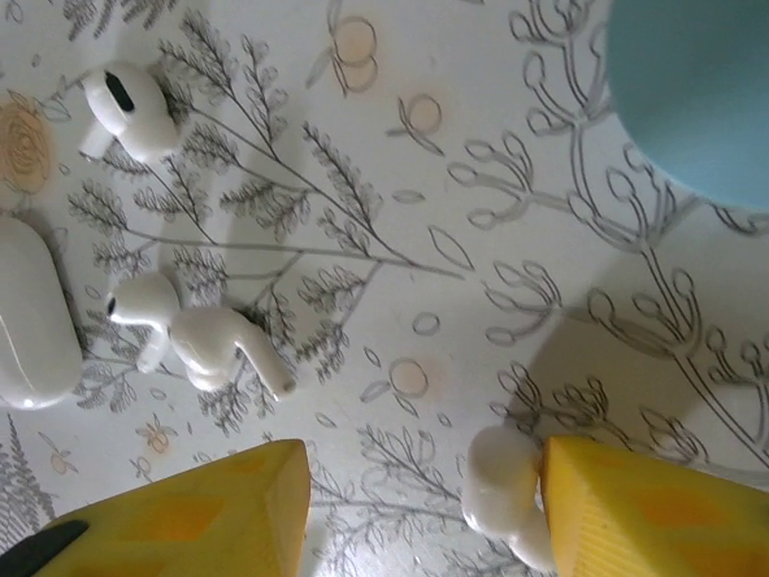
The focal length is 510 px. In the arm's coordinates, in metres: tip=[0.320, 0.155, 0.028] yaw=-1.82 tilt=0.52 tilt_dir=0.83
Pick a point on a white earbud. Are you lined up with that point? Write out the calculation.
White earbud: at (499, 493)
Where the gripper would land: (459, 423)
Offset right in the image: about 0.013 m
Offset up in the image: about -0.005 m
Image right, in the arm's axes = (cos(yaw), sin(yaw)) = (cos(-1.82), sin(-1.82)) = (-0.247, -0.969)
Image up, in the arm's axes = (-sin(yaw), cos(yaw)) = (0.969, -0.247)
Move = offset right * image right + offset up * image up = 0.013 * (-0.247, -0.969) + (-0.005) * (0.969, -0.247) = (-0.008, -0.011) m
Target = tip + move = (0.320, 0.155) + (-0.008, -0.011) = (0.312, 0.144) m
Distance to move = sqrt((-0.008)^2 + (-0.011)^2) = 0.014 m
Lined up (within 0.02 m)? 0.014 < 0.02, so yes
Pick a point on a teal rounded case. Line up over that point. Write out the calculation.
Teal rounded case: at (728, 74)
Where the gripper would land: (459, 423)
Offset right in the image: about 0.042 m
Offset up in the image: about 0.063 m
Image right, in the arm's axes = (cos(yaw), sin(yaw)) = (cos(-1.82), sin(-1.82)) = (-0.247, -0.969)
Image up, in the arm's axes = (-sin(yaw), cos(yaw)) = (0.969, -0.247)
Move = offset right * image right + offset up * image up = 0.042 * (-0.247, -0.969) + 0.063 * (0.969, -0.247) = (0.051, -0.056) m
Target = tip + move = (0.320, 0.155) + (0.051, -0.056) = (0.371, 0.099) m
Distance to move = sqrt(0.051^2 + (-0.056)^2) = 0.076 m
Lined up before moving (within 0.02 m)? 0.076 >= 0.02, so no
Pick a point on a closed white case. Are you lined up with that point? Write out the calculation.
Closed white case: at (29, 316)
Where the gripper would land: (459, 423)
Offset right in the image: about -0.127 m
Offset up in the image: about 0.014 m
Image right, in the arm's axes = (cos(yaw), sin(yaw)) = (cos(-1.82), sin(-1.82)) = (-0.247, -0.969)
Image up, in the arm's axes = (-sin(yaw), cos(yaw)) = (0.969, -0.247)
Move = offset right * image right + offset up * image up = -0.127 * (-0.247, -0.969) + 0.014 * (0.969, -0.247) = (0.045, 0.120) m
Target = tip + move = (0.320, 0.155) + (0.045, 0.120) = (0.365, 0.275) m
Distance to move = sqrt(0.045^2 + 0.120^2) = 0.128 m
Lined up (within 0.02 m)? 0.128 >= 0.02, so no
